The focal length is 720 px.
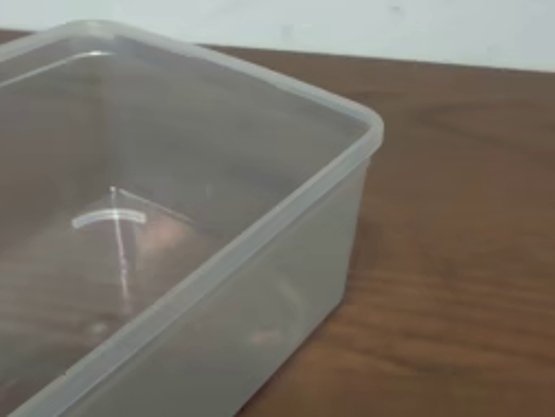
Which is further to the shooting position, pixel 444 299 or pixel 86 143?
pixel 86 143

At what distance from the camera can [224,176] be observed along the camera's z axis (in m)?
0.367

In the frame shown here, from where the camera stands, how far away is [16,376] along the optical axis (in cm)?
31.0

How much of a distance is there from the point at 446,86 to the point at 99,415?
42.6 cm

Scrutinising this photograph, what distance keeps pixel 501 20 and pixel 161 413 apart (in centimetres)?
43.9

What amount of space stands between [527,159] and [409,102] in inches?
4.11

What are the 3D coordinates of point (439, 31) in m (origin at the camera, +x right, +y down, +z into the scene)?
(0.132, -0.143, 0.566)

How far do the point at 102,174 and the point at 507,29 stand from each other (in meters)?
0.339

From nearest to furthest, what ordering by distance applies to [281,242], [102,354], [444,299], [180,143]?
[102,354] < [281,242] < [444,299] < [180,143]

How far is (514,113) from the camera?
1.700ft

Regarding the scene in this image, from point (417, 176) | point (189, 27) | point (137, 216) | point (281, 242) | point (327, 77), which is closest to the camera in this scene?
point (281, 242)

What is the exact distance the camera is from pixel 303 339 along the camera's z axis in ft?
1.070

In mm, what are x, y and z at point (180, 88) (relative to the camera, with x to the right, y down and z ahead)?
(-46, -58, 353)

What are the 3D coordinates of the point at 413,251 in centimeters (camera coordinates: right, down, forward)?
(7.5, 2.3, 38.3)

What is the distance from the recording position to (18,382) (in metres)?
0.307

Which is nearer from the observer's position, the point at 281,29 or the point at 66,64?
the point at 66,64

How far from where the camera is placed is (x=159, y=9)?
0.594 meters

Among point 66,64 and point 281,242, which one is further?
point 66,64

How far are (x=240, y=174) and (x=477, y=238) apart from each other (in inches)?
5.45

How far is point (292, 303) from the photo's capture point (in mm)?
297

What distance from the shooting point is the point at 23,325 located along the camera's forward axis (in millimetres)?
334

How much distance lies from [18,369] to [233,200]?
0.129m

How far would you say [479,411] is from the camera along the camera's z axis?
294mm
